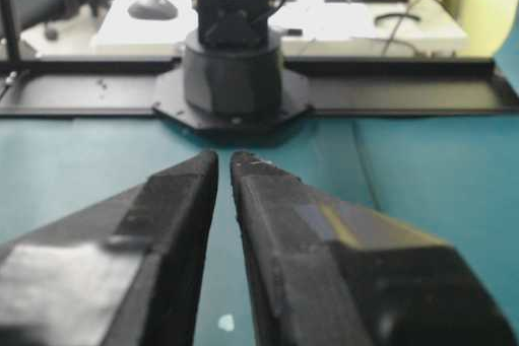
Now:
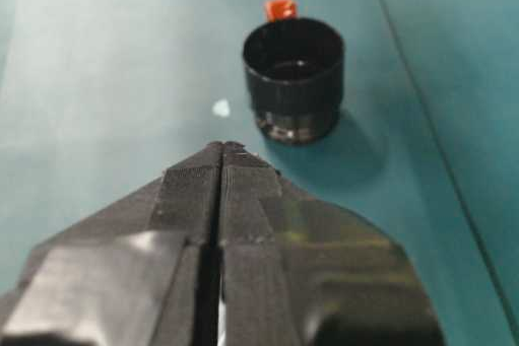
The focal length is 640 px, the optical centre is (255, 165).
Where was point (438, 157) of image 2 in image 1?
out of view
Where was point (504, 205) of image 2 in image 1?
out of view
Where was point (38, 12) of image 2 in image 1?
[62, 203]
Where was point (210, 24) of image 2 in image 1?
[223, 237]
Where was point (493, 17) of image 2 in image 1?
[488, 264]
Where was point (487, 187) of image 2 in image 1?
out of view
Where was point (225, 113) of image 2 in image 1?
[229, 325]
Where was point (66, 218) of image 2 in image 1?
out of view
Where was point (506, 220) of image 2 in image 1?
out of view
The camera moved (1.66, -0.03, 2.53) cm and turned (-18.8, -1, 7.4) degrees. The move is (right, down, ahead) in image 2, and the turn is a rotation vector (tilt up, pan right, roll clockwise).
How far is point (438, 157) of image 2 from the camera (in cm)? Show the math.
Same point in image 1: out of view, so can't triangulate
Depth by eye ≈ 45.1 cm
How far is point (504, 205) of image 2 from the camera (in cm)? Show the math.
Same point in image 1: out of view, so can't triangulate
Depth by eye ≈ 41.8 cm
